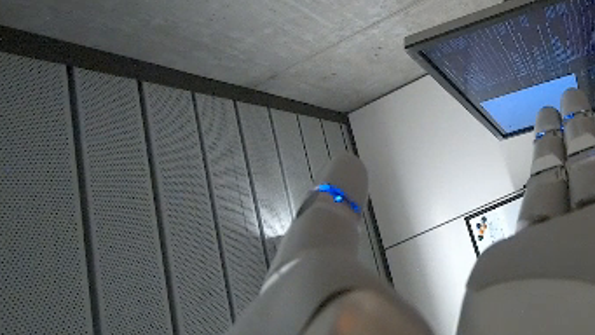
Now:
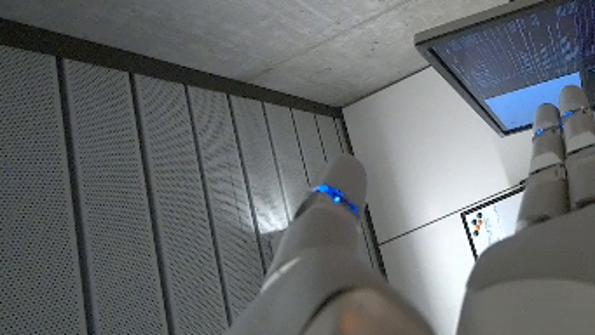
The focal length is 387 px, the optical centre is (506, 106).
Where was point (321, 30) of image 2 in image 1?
[325, 36]
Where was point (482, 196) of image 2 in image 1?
[486, 200]
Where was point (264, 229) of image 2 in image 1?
[269, 234]
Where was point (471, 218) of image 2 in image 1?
[476, 222]
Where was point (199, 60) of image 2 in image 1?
[206, 67]
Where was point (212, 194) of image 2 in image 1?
[217, 199]
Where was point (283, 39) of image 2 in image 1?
[287, 45]
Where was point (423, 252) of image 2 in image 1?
[428, 256]
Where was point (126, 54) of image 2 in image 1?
[134, 62]
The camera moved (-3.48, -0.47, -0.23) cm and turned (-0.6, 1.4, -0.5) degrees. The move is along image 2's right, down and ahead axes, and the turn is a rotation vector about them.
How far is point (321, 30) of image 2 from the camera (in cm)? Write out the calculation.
Match in image 1: (325, 36)
Lens distortion: small, but non-square pixels can throw off triangulation
Estimated depth ≈ 173.9 cm
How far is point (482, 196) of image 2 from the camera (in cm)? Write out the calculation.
Match in image 1: (486, 200)
Lens distortion: small, but non-square pixels can throw off triangulation
Estimated depth ≈ 230.9 cm
